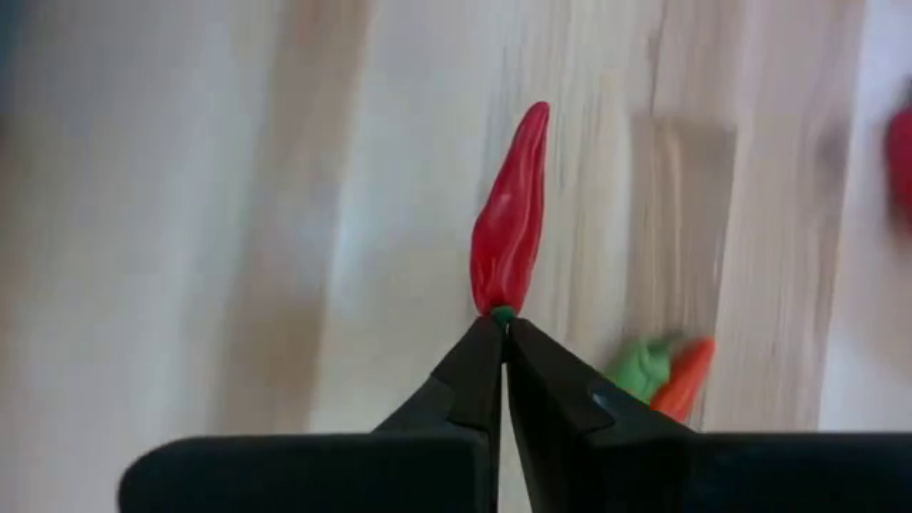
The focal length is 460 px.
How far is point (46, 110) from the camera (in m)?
0.137
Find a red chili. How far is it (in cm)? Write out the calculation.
Location: (508, 225)
Edges: (486, 204), (542, 213)
Size in the image = sqrt((542 - 486)^2 + (213 - 204)^2) = 57 px
True size: about 1.6 cm
Distance from the camera = focal length * true size / size in the image = 460 * 1.6 / 57 = 12.9 cm
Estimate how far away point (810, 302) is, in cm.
16.2
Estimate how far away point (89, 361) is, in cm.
13.7
